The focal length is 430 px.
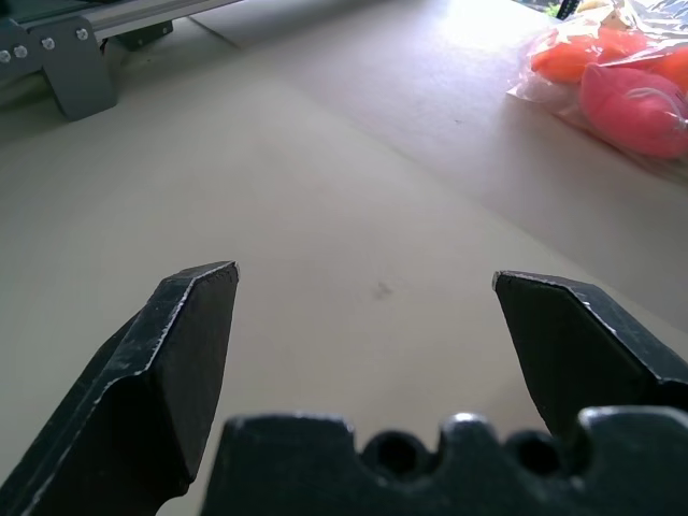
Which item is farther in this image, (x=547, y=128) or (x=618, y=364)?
(x=547, y=128)

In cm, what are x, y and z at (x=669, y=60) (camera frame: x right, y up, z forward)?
(24.9, 14.9, 31.6)

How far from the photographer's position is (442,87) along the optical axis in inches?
15.53

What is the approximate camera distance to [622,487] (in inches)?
1.69

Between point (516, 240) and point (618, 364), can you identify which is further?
point (516, 240)

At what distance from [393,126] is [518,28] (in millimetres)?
271

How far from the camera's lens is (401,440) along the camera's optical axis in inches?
1.97

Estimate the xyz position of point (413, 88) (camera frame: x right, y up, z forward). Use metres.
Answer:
(0.068, 0.156, 0.389)

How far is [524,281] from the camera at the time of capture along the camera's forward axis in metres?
0.090

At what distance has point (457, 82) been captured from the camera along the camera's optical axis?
40.3 cm

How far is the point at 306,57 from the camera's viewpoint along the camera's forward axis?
0.407 metres

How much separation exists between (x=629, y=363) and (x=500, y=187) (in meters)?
0.271

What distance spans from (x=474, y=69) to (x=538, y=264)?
0.814ft

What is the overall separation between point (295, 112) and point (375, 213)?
126 millimetres

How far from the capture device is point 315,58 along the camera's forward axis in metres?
0.407

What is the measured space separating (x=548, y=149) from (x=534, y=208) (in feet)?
0.260

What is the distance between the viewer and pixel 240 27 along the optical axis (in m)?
0.432

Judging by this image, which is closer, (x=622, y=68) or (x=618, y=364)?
(x=618, y=364)

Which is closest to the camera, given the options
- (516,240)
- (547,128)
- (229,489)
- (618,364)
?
(229,489)

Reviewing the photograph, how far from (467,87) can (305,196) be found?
21.8 cm

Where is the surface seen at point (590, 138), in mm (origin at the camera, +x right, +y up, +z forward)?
(218, 104, 364)

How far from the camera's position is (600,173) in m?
0.335

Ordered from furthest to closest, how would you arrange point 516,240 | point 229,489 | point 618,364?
point 516,240 → point 618,364 → point 229,489
